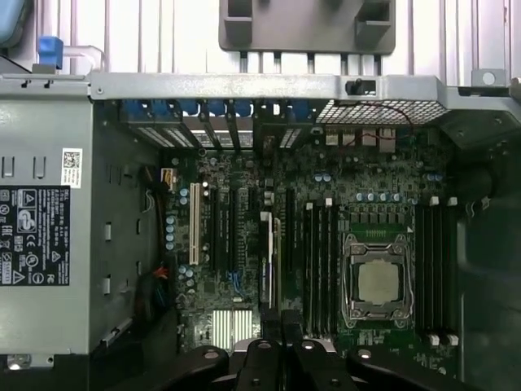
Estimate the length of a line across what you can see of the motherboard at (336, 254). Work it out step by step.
Actual size: about 31.1 cm
Edge pixels: (168, 257), (452, 252)
Apparent size = sqrt((452 - 168)^2 + (257 - 252)^2) = 284 px
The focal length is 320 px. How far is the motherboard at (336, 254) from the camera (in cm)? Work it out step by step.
Distance from the camera = focal length * actual size / apparent size = 320 * 31.1 / 284 = 35.0 cm
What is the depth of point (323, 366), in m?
0.093
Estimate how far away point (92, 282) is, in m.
0.210
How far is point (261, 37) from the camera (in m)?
0.373
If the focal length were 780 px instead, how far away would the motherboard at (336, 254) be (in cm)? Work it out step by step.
Distance from the camera = focal length * actual size / apparent size = 780 * 31.1 / 284 = 85.4 cm
